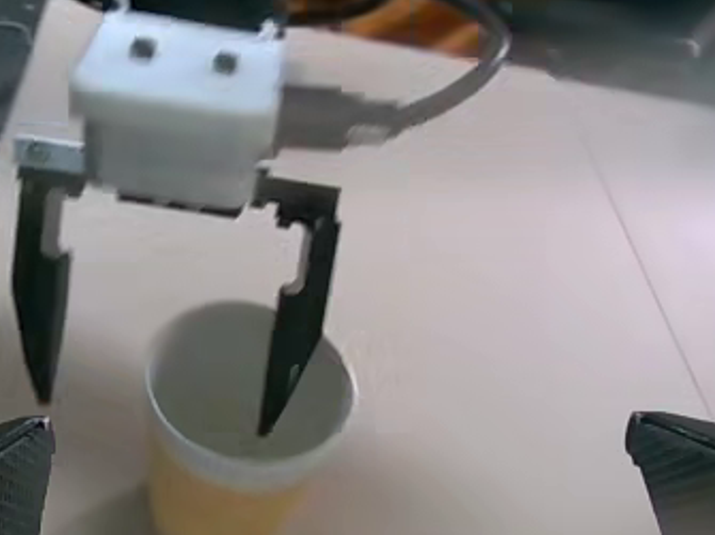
front-most of pixel [178, 77], pixel [282, 135]:
pixel [178, 77]
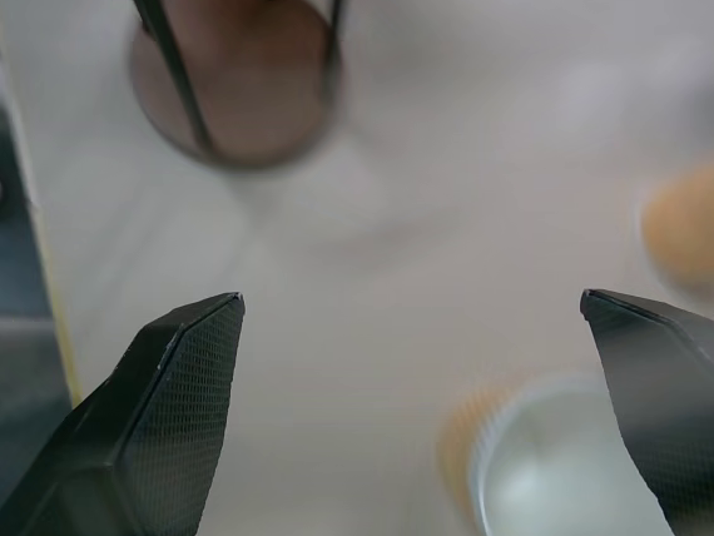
front-most of pixel [614, 397], pixel [690, 514]:
pixel [690, 514]
